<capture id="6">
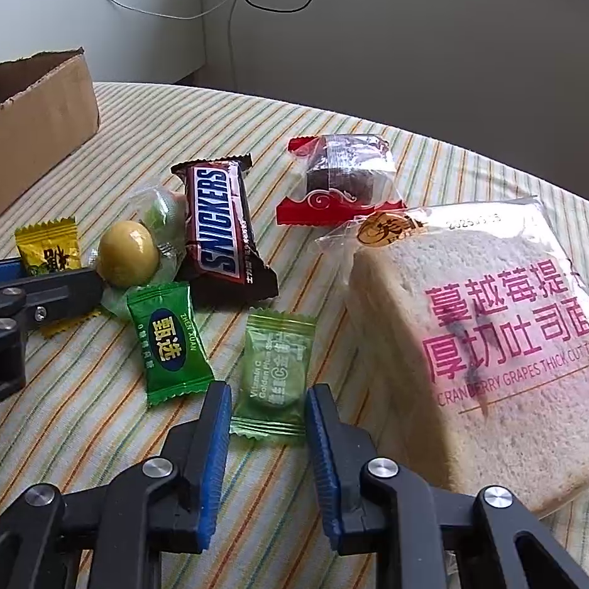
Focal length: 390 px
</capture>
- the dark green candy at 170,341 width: 21 mm
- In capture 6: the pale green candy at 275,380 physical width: 22 mm
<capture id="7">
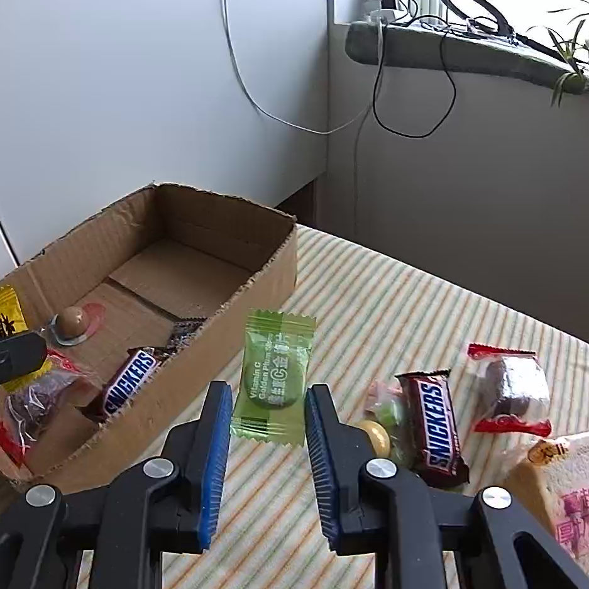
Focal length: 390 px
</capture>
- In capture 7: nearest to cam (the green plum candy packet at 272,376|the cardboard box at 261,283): The green plum candy packet
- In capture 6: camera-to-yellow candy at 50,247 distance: 133 mm
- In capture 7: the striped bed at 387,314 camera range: 291 mm
